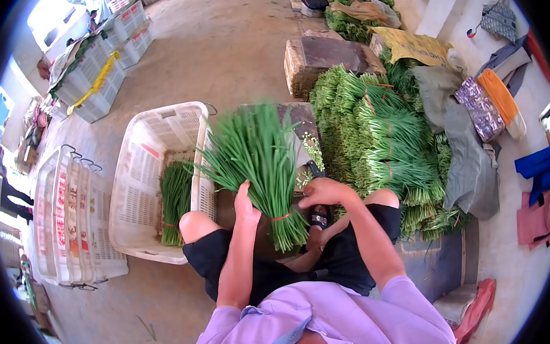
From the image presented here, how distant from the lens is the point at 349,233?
1.772 feet

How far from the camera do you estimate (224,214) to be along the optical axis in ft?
2.839

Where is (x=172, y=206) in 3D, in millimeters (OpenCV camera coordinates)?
(-523, 175, 860)

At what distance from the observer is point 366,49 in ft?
3.418

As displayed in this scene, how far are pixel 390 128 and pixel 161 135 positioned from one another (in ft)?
3.891

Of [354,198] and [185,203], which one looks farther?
[185,203]

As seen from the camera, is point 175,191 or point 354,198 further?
point 175,191

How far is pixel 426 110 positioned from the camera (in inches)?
28.84

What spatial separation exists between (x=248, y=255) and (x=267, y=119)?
1.176 ft

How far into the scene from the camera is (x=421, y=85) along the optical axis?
716 mm

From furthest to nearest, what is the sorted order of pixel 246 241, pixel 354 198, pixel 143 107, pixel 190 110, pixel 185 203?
1. pixel 143 107
2. pixel 185 203
3. pixel 190 110
4. pixel 246 241
5. pixel 354 198

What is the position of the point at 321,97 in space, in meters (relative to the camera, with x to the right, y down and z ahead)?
(0.241, -0.386, 0.914)

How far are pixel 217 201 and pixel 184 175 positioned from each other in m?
0.220

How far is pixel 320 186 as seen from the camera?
479 mm

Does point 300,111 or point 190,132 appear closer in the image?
point 300,111

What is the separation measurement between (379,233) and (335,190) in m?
0.158

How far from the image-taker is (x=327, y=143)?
39.58 inches

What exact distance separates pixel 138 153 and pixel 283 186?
2.698 feet

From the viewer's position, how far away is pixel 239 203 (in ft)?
1.669

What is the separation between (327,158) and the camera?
1.019 meters

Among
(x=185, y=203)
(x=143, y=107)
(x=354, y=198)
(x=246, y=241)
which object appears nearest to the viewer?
(x=354, y=198)

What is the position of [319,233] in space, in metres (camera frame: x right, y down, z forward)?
(0.194, 0.269, 0.790)

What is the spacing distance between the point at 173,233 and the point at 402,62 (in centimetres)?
163.4
